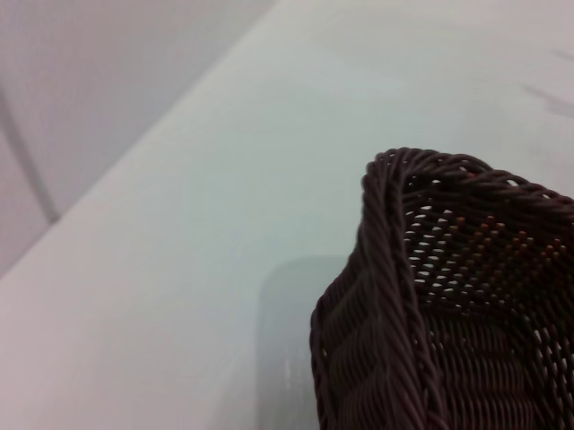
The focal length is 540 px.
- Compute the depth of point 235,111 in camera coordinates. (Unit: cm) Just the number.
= 52.3
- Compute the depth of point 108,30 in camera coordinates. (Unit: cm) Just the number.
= 42.0
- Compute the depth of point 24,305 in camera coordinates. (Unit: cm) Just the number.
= 40.0
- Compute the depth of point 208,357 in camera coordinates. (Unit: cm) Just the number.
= 36.9
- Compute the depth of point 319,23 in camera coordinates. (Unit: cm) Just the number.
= 61.0
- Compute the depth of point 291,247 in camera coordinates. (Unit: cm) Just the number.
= 42.3
